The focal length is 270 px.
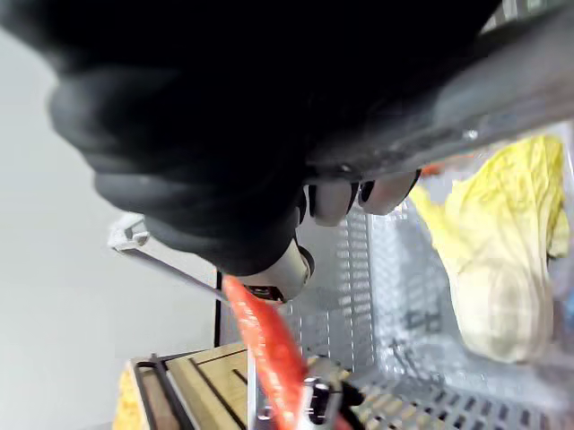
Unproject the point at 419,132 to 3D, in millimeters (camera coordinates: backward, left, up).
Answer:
(-60, -31, 21)

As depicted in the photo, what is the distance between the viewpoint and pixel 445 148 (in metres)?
0.061

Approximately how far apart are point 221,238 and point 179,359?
856 mm

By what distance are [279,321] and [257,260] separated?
0.140 m

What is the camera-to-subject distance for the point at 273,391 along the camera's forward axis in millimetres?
182

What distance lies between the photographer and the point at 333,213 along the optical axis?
105 mm

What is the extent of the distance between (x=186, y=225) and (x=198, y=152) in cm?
2.1

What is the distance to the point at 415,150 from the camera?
6.4 centimetres

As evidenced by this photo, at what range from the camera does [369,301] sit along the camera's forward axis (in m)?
0.368

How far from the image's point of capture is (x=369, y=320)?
36.3cm

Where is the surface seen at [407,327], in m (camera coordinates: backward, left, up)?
(-0.344, -0.162, -0.130)

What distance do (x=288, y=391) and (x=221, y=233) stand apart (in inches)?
6.10

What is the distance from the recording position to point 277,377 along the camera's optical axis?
183 millimetres

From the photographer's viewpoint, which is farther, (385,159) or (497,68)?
(385,159)

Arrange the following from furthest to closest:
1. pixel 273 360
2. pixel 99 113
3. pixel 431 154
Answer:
1. pixel 273 360
2. pixel 431 154
3. pixel 99 113

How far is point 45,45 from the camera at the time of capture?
0.039m

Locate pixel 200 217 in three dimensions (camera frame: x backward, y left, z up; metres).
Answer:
(-0.062, 0.018, 0.002)

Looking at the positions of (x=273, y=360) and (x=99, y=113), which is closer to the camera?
(x=99, y=113)

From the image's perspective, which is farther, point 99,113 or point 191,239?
point 191,239

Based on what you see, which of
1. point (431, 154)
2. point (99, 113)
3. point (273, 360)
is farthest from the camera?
point (273, 360)

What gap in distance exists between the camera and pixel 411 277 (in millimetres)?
346

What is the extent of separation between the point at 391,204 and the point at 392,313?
300 mm

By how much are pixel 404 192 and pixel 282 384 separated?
151 millimetres
